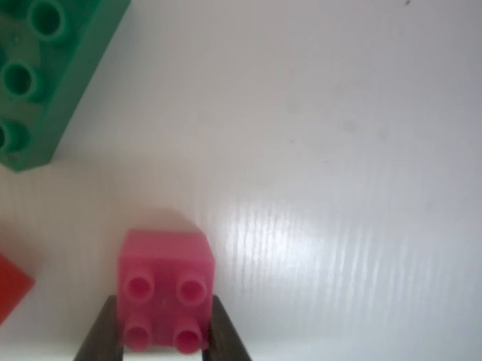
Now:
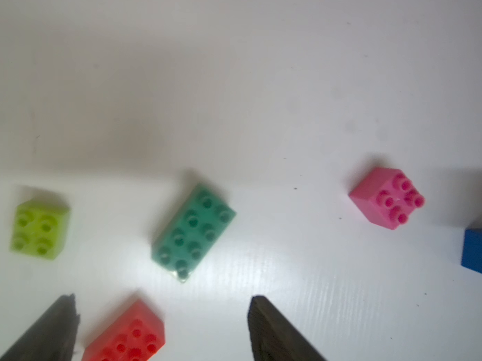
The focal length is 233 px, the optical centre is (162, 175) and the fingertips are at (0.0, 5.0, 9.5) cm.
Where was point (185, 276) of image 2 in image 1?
[5, 144]
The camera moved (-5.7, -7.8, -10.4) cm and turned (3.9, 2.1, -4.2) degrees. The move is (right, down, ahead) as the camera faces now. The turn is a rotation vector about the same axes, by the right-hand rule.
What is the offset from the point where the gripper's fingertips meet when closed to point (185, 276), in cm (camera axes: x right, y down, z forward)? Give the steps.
Match in image 1: (5, 144)
Lens distortion: small
With the camera's turn undone = (5, 144) rotated by (-3.9, -2.1, 4.2) degrees = (-4, 148)
Shift in x = -4 - 185 = -189 px
Pixels from centre = -4 - 162 = -166 px
Depth = (focal length × move right - pixels from centre × move ahead) / shift = (233 × (-5.7) - (-166) × (-10.4)) / (-189) = (-1328.1 - 1726.4) / (-189) = -3054.5 / (-189) = 16.2 cm
Right of the camera ≈ 1.6 cm
Down from the camera ≈ 6.6 cm
From the fingertips = (right, down, depth) - fingertips = (1.6, 6.6, 16.2) - (0.0, 5.0, 9.5) = (1.6, 1.6, 6.7) cm
Between the fingers? no
